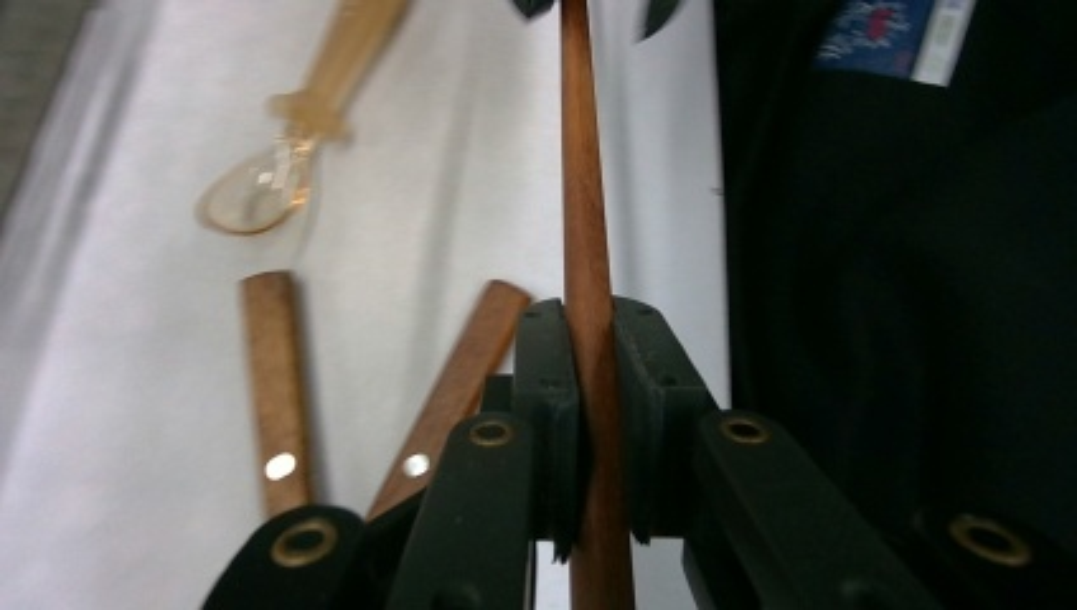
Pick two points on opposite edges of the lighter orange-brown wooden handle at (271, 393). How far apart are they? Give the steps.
True size ≈ 1.4 cm
Edge pixels: (253, 395), (304, 390)
Size in the image = √((304 − 253)² + (395 − 390)²) = 51 px
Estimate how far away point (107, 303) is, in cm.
17.8
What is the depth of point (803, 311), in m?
0.230
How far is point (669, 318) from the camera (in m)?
0.184
